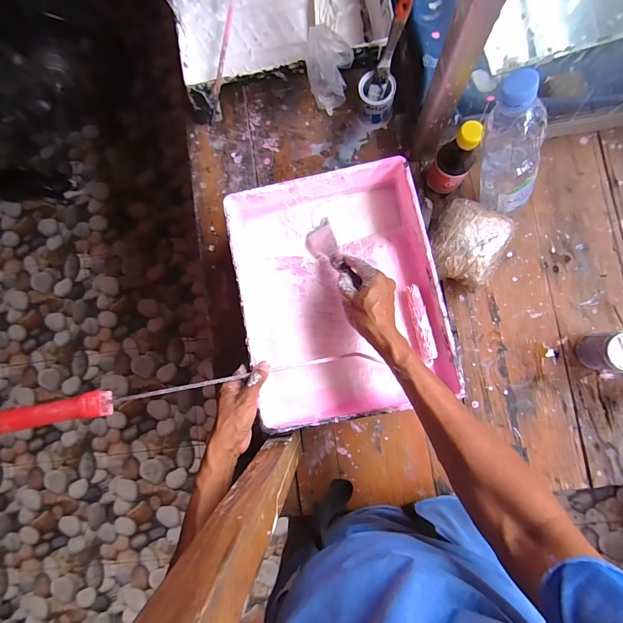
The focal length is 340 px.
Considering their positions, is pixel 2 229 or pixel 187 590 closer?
pixel 187 590

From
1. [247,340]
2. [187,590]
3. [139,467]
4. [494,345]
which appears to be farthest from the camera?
[139,467]

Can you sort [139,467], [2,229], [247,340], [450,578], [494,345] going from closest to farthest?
[450,578]
[247,340]
[494,345]
[139,467]
[2,229]

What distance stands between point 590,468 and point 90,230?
1737mm

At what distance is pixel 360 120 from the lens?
22.95 inches

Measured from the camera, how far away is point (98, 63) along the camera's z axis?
1.364 meters

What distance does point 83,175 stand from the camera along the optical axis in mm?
1444

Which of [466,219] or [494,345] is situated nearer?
[466,219]

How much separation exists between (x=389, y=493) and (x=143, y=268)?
1.258 meters

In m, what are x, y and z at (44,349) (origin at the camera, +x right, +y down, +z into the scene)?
(-1.109, 0.157, 1.408)

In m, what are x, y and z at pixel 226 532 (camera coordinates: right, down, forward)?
(-0.062, 0.161, 0.247)

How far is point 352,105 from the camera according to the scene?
22.88 inches

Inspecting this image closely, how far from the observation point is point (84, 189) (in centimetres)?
144.5

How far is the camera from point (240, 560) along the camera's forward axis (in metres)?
0.231

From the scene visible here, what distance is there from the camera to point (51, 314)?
1421 millimetres

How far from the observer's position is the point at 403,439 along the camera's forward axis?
0.540m

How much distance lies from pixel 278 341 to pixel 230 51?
1.641 ft

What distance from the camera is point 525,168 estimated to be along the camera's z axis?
428 mm

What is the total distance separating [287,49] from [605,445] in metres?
0.807

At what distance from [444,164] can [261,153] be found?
1.004 feet

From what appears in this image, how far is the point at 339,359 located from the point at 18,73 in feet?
4.791

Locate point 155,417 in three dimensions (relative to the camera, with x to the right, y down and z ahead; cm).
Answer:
(-60.9, 41.2, 131.8)

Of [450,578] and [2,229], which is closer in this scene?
[450,578]
